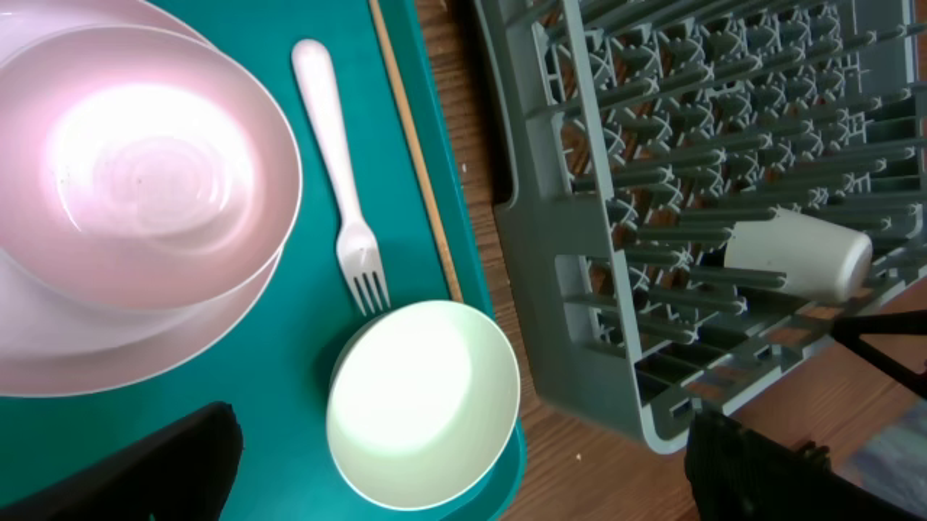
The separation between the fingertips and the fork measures 7.9 in.
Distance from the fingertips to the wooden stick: 8.7 in.
